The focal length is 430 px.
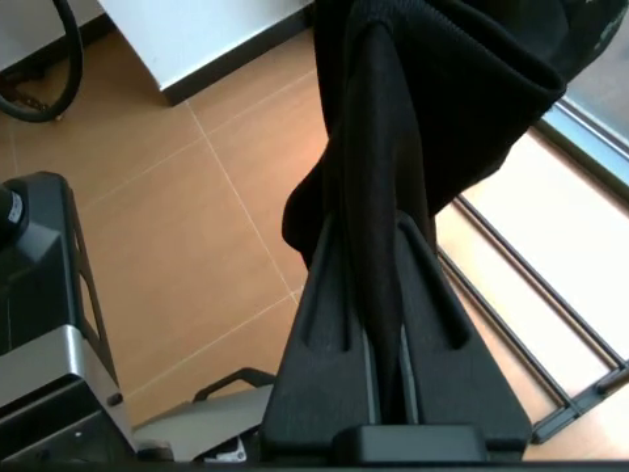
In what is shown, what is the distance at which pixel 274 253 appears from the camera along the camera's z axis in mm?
1275

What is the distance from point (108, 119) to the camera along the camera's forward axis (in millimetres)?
1744

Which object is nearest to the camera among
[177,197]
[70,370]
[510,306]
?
[70,370]

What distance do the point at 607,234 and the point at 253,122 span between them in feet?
3.824

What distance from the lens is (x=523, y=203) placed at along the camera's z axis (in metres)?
1.172

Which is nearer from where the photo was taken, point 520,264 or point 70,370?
point 70,370

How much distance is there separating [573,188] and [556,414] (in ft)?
2.002

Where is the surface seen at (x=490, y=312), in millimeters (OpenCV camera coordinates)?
(451, 196, 1061)

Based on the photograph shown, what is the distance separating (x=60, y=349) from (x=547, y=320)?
102.4 centimetres

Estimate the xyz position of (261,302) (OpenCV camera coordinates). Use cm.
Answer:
(-14.9, 18.7, 121.1)

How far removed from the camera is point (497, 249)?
1134 millimetres

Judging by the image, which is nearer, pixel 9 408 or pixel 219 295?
pixel 9 408

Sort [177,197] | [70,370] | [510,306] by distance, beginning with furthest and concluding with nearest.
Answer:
[177,197] → [510,306] → [70,370]

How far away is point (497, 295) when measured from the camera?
3.548ft

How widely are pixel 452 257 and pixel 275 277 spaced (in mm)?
504

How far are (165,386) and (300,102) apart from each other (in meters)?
1.024

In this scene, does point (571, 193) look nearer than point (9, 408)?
No

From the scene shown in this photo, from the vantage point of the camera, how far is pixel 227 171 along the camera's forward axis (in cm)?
146.2

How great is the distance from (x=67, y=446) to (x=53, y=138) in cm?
175.4

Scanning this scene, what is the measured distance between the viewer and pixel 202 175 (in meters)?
1.478

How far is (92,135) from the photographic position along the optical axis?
5.666 ft

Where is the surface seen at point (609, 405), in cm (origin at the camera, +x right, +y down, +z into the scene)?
(65.9, 37.9, 90.4)

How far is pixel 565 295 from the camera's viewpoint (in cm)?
102.9
